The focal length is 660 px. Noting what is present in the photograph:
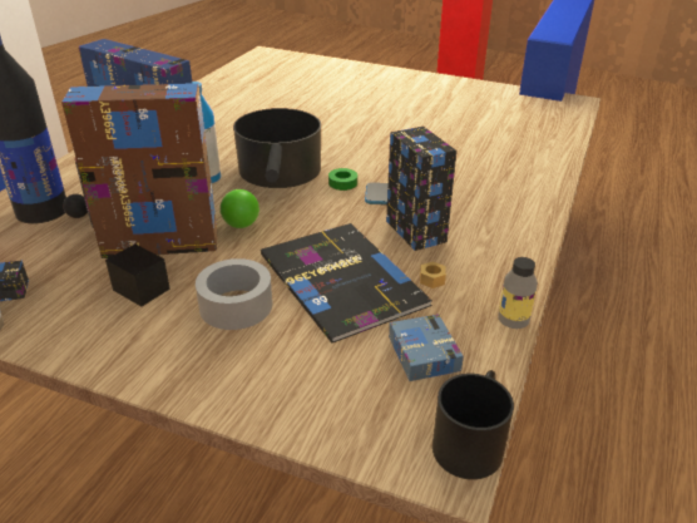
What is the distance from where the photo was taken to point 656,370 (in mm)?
1783

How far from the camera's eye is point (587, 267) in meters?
2.179

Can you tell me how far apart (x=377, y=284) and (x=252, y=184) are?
402 mm

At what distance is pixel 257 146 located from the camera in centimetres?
122.2

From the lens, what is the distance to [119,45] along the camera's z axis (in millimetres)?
1082

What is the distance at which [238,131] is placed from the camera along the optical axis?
130.8 cm

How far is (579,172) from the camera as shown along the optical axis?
1.334 m

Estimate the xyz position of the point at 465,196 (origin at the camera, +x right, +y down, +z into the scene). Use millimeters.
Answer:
(225, -125, 1249)

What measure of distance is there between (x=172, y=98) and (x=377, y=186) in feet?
1.489

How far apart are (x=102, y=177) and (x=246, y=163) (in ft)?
1.069

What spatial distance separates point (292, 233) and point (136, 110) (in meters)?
0.328

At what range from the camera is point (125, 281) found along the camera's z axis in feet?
3.168

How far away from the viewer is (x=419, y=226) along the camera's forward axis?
1.069 metres

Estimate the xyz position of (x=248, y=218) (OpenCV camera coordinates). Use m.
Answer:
(-0.168, -0.072, 1.119)

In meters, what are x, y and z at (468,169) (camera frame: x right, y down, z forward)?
(0.246, -0.188, 1.339)

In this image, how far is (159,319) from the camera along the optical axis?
952 mm

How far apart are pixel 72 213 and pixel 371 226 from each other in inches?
20.37
